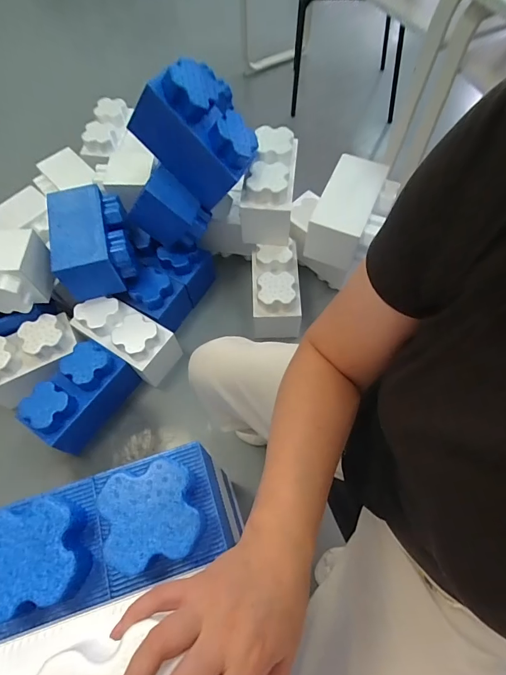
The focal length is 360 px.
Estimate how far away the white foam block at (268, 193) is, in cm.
111.2
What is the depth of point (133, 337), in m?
1.055
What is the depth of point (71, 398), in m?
0.968
